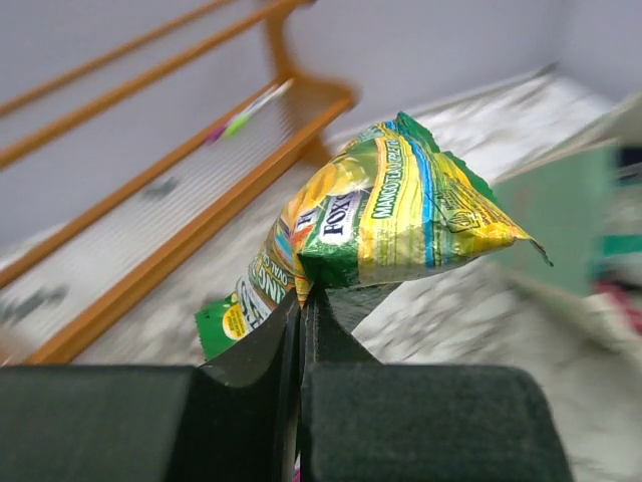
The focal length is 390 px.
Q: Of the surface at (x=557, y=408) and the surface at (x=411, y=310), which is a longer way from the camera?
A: surface at (x=411, y=310)
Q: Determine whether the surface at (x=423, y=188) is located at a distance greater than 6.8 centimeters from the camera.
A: yes
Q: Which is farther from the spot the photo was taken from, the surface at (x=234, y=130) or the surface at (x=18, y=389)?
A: surface at (x=234, y=130)
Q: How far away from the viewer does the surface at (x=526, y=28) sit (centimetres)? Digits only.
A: 76.2
